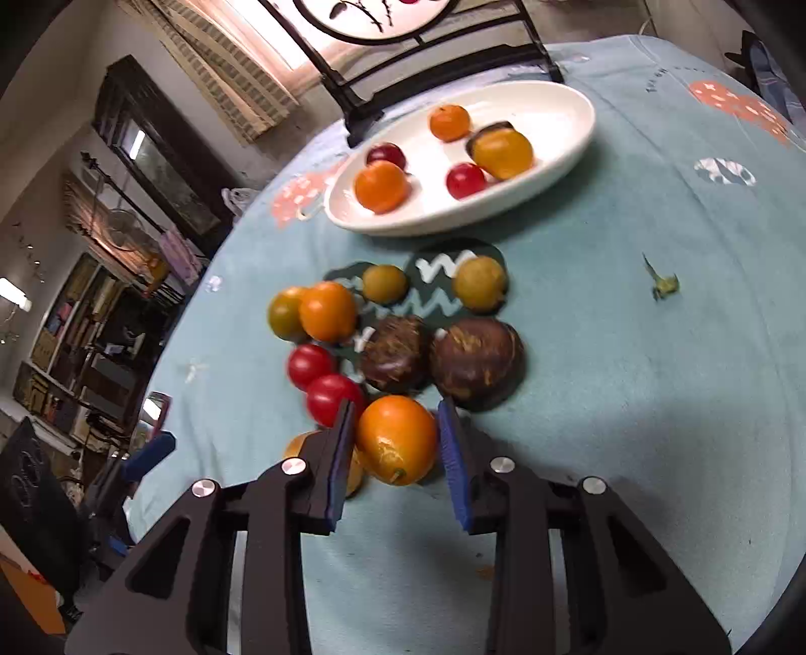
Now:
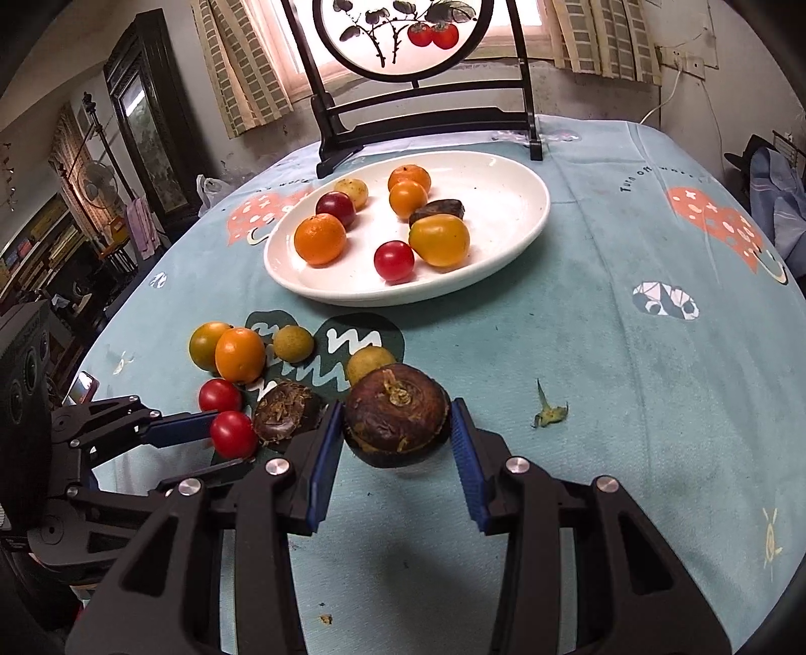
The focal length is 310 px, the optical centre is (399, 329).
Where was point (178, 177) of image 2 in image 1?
[202, 198]
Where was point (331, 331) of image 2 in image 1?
[421, 261]
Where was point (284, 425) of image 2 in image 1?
[399, 360]
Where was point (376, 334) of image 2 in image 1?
[469, 252]
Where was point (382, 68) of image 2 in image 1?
[381, 33]
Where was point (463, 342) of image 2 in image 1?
[559, 240]
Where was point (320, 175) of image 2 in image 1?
[352, 145]
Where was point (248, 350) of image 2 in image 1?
[336, 302]
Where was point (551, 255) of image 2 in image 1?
[609, 154]
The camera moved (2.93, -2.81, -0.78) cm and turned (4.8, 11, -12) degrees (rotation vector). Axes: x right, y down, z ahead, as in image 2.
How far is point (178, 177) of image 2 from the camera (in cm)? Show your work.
In image 1: (202, 198)
Lens distortion: too large to triangulate
Depth ≈ 115.4 cm
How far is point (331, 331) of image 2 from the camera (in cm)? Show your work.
In image 1: (421, 261)
Lens distortion: small
With the camera's turn undone = (421, 261) rotated by (-4.8, -11, 12) degrees = (373, 287)
Parallax in y = 287 − 331 = -44 px
Pixels from centre = 287 − 329 = -42 px
Depth = (focal length × move down − pixels from centre × move ahead) ÷ parallax = (310 × (-2.81) − (-42) × (-0.78)) ÷ (-44) = (-871.1 − 32.76) ÷ (-44) = -903.86 ÷ (-44) = 20.5 cm
